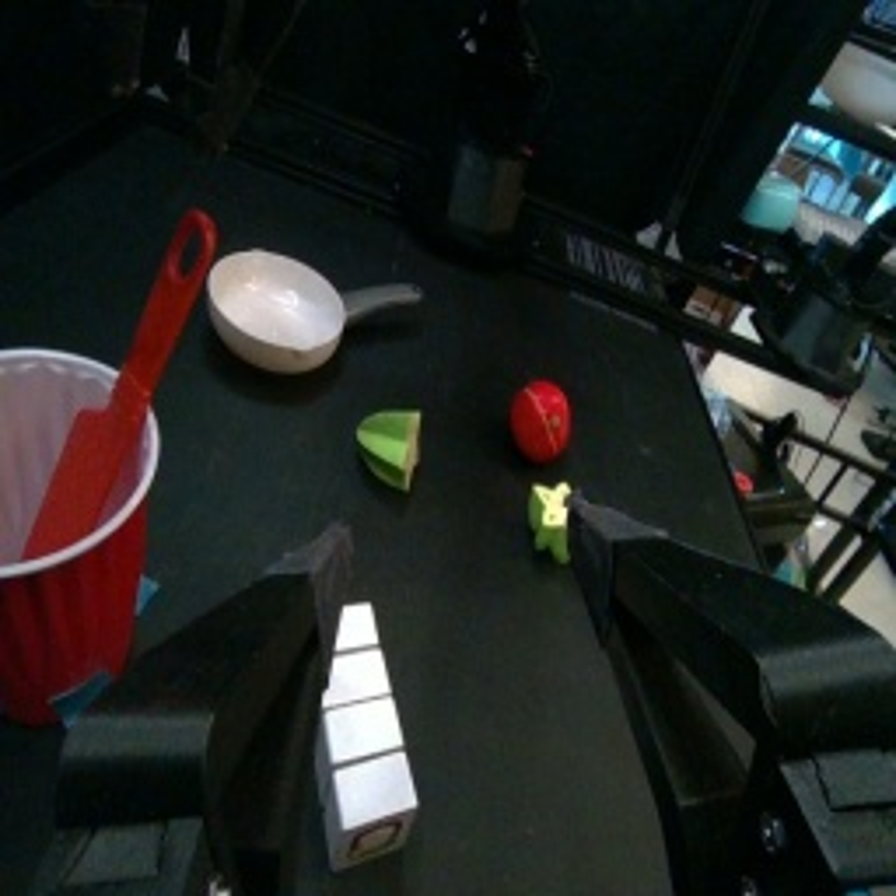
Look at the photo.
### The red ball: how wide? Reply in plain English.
Approximately 2.0 inches.

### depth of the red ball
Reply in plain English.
It's 19.1 inches away.

